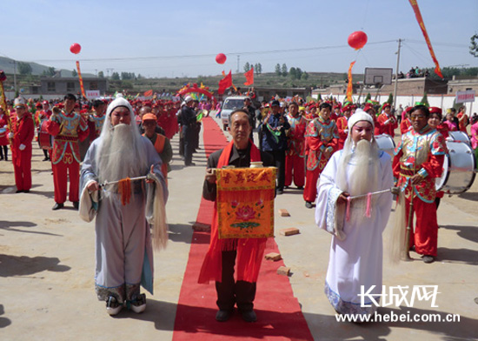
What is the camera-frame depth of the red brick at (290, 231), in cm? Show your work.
Edge pixels: (280, 233), (299, 230)
True size across the line of sight ≈ 30.8 cm
Apparent size = √((299 - 280)² + (233 - 230)²) = 19 px
Focal length ≈ 440 px
Depth = focal length × true size / apparent size = 440 × 30.8 / 19 = 713.3 cm
